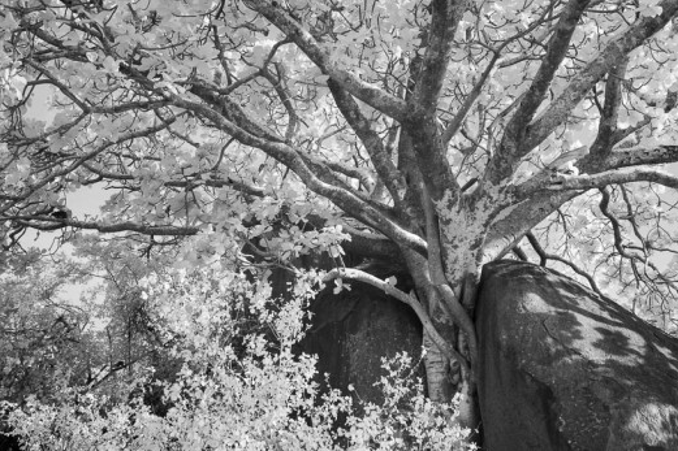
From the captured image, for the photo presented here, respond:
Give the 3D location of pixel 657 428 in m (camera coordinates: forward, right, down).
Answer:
(4.80, 2.65, 1.69)

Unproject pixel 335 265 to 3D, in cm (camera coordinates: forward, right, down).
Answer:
(838, -6, 59)

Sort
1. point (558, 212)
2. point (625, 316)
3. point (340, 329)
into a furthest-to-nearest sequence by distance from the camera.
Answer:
1. point (558, 212)
2. point (340, 329)
3. point (625, 316)

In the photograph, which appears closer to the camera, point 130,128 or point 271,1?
point 271,1

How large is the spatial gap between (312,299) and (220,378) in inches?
136

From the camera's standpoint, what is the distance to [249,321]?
9057 millimetres

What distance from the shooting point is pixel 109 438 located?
507 cm

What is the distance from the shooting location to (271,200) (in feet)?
20.4

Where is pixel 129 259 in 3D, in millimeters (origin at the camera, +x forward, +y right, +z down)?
(10537, -3840, 620)

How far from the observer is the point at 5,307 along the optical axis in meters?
9.85

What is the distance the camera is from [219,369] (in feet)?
17.4

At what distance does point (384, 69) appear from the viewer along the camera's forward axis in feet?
28.9

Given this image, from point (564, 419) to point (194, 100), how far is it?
4.87 meters

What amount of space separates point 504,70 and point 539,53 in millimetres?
533

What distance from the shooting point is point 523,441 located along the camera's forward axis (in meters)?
5.44

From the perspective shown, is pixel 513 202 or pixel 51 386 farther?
pixel 51 386

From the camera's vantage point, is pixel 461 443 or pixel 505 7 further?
pixel 505 7

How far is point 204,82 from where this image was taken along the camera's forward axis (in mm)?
6273

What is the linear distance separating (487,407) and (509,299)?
116cm

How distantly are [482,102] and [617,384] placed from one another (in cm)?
487

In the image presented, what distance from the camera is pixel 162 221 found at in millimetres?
8163

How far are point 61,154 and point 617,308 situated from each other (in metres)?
6.75

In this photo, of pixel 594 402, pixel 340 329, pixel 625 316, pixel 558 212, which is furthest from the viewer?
pixel 558 212
